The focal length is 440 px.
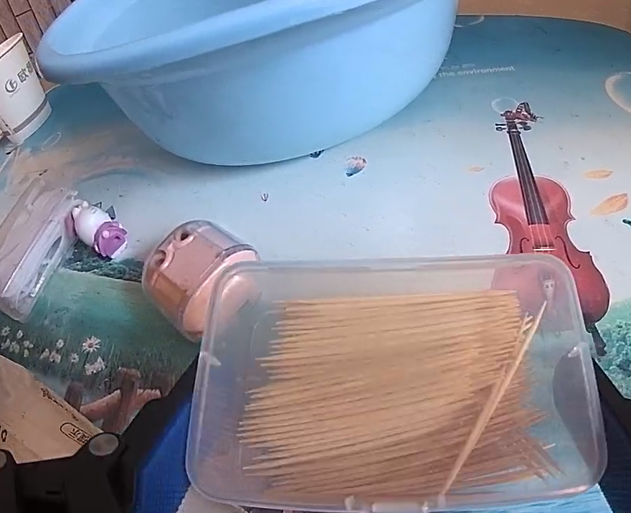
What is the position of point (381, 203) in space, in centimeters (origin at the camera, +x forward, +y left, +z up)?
(18.9, -2.9, 2.3)

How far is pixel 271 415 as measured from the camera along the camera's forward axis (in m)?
0.101

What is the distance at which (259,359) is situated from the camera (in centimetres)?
11.0

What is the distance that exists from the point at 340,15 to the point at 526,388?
12.6cm

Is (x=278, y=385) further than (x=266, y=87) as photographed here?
No

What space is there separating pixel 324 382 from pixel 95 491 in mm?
60

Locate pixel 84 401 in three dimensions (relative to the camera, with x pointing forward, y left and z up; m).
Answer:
(0.166, 0.103, -0.063)

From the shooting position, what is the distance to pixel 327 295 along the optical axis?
0.115m

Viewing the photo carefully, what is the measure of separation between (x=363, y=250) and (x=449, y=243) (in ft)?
0.114

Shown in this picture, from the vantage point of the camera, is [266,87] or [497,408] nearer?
[497,408]

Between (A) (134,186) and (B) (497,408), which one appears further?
(A) (134,186)

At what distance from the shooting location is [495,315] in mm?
101

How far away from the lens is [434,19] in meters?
0.166

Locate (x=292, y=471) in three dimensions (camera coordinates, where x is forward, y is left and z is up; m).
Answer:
(0.092, 0.007, -0.049)

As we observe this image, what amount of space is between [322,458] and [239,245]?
8.8 centimetres

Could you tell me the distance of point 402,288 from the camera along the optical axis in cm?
11.2

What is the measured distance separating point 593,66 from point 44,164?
40.1 centimetres

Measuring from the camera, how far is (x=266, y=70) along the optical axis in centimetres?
14.8

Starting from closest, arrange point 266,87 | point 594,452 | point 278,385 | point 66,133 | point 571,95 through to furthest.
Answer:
point 594,452
point 278,385
point 266,87
point 571,95
point 66,133

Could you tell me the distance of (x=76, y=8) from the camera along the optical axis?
8.24 inches

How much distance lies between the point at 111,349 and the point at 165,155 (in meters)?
0.123

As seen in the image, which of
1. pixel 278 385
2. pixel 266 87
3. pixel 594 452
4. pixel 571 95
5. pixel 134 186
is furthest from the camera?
pixel 134 186

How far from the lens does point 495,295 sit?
0.104 metres
